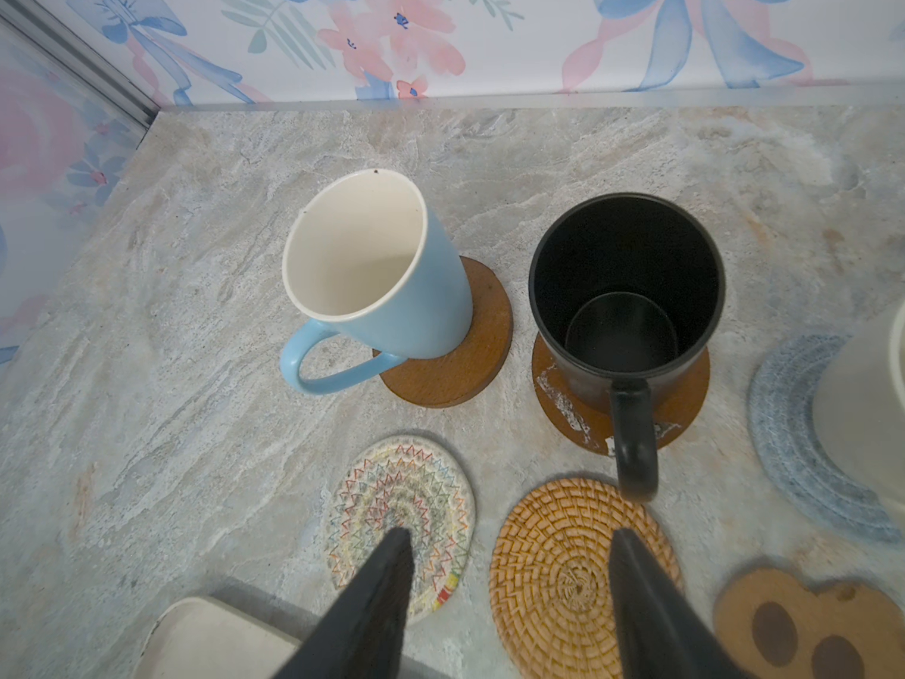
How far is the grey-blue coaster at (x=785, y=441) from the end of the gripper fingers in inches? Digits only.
7.9

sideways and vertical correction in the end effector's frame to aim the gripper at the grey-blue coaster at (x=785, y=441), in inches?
right by 6.1, down by 2.7

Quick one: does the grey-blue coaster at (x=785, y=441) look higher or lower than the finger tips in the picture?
higher

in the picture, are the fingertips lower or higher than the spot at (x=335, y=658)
higher

